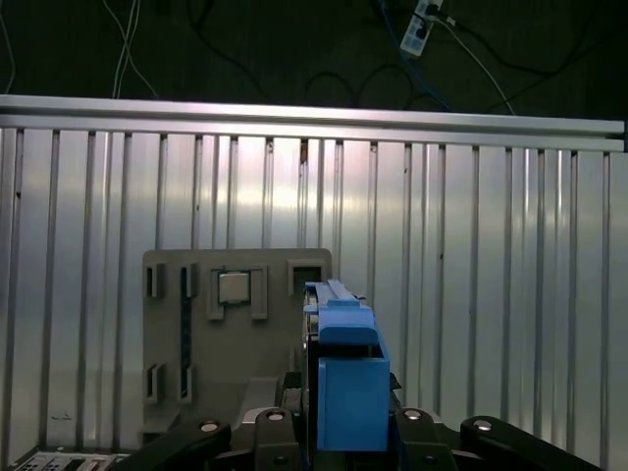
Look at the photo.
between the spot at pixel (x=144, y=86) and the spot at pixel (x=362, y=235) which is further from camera I think the spot at pixel (x=144, y=86).
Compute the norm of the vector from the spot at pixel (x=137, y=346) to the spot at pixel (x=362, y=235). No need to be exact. About 281 mm.
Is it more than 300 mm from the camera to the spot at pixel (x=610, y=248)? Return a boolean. true
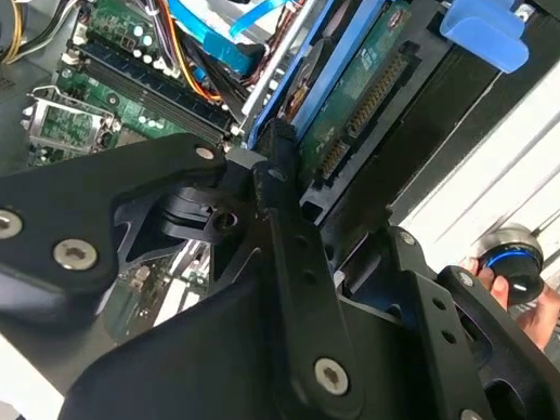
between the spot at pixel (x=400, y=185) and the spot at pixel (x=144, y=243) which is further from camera I think the spot at pixel (x=400, y=185).
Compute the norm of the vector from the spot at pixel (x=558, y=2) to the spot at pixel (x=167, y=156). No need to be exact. About 170 mm.
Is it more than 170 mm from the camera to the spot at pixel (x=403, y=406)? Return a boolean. false
